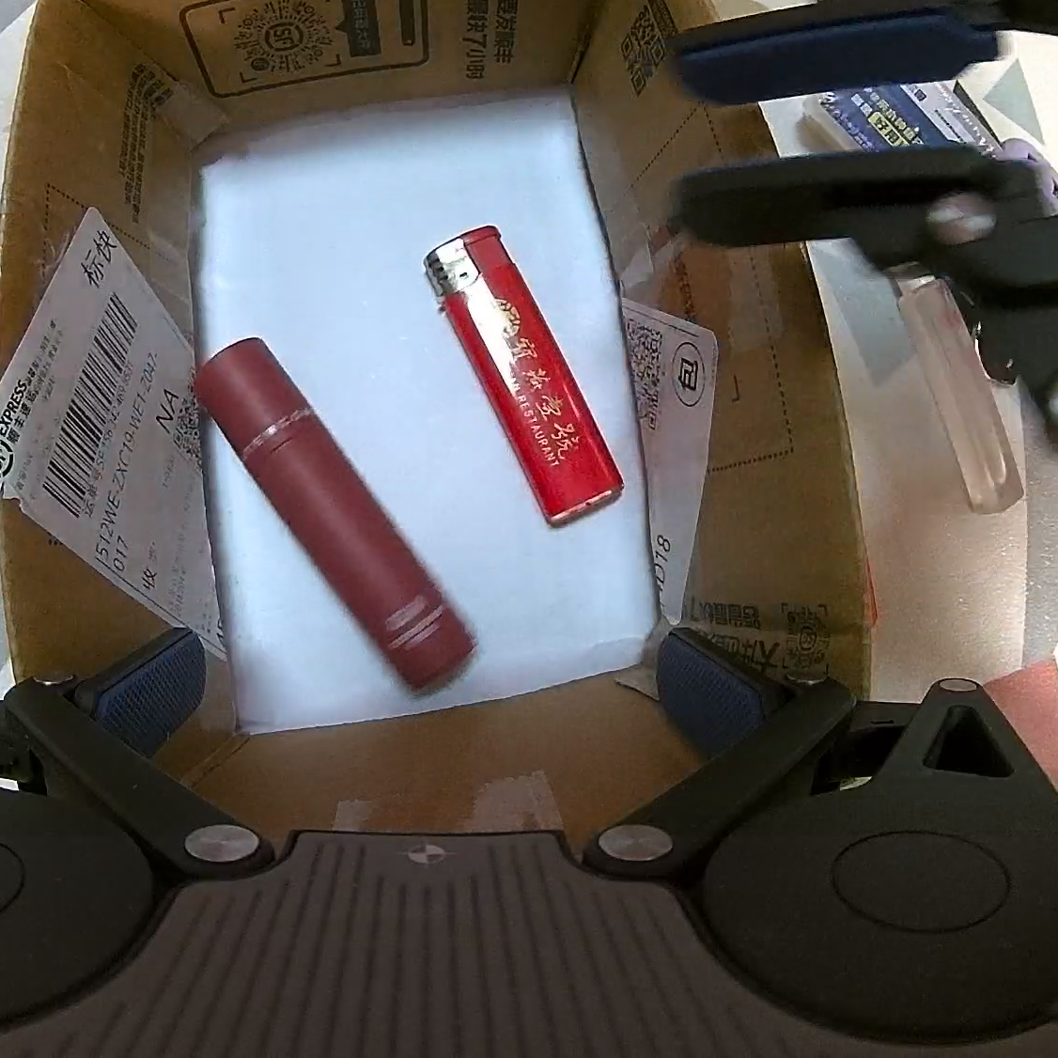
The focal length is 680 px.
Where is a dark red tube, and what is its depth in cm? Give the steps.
Pixel: (245, 390)
Edge pixels: (219, 352), (446, 676)
Size in pixels = √((446 − 219)² + (676 − 352)²) = 396 px
True size ≈ 11.0 cm
Depth = focal length × true size ÷ size in pixels = 680 × 11.0 ÷ 396 = 18.9 cm
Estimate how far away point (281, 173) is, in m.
0.20
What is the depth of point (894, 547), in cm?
19.9
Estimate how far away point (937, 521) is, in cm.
19.9
